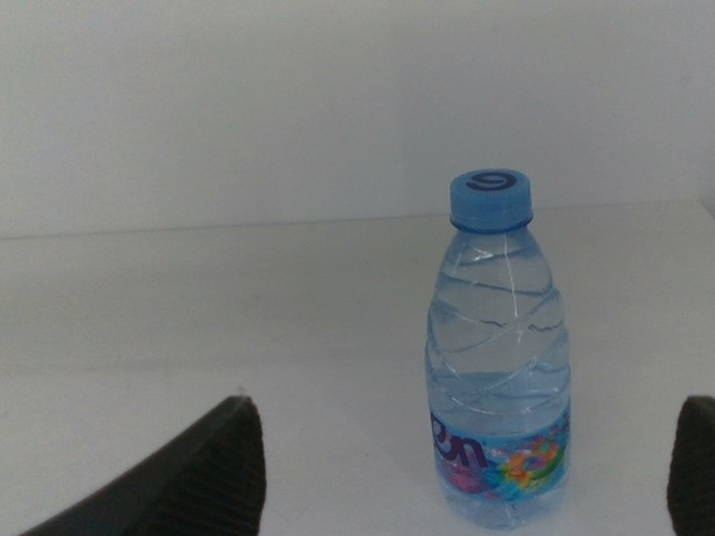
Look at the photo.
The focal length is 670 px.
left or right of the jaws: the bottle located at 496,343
Right
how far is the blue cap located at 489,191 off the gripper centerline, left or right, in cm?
1.4 centimetres right
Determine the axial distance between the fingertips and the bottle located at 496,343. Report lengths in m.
0.140 metres
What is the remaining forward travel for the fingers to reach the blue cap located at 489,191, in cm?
14.3 centimetres
